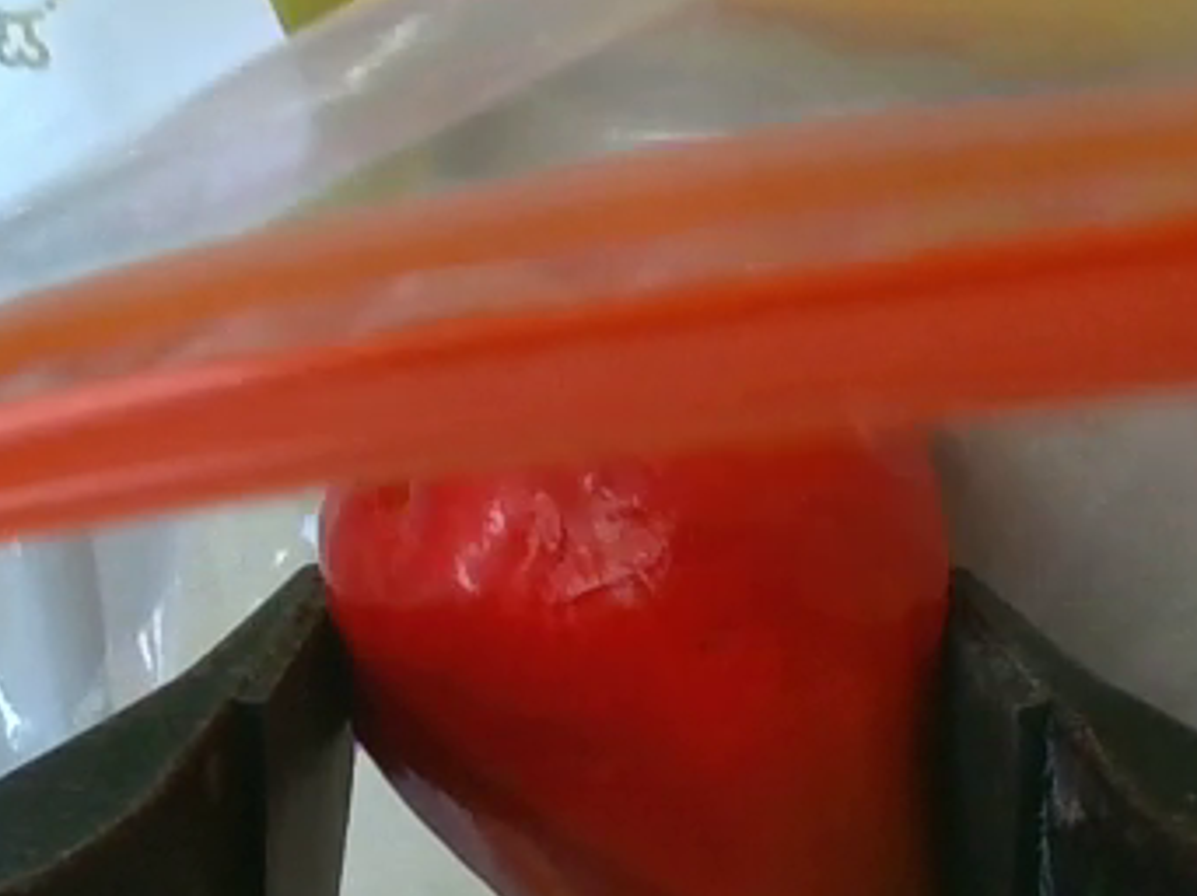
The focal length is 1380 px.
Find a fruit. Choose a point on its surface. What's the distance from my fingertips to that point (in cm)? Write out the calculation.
Where the fingertips would meet: at (646, 595), depth ≈ 15.0 cm
Fruit: at (645, 673), depth ≈ 11.6 cm
Forward = object depth − fingertip depth = 11.6 − 15.0 = -3.4 cm
Right of the fingertips ≈ 0.0 cm
Down from the fingertips ≈ 0.3 cm
Distance = √(forward² + right² + down²) = √((-3.4)² + 0.0² + 0.3²) = 3.4 cm
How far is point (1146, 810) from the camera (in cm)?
8.4
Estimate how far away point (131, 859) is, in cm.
8.2
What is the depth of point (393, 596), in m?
0.12
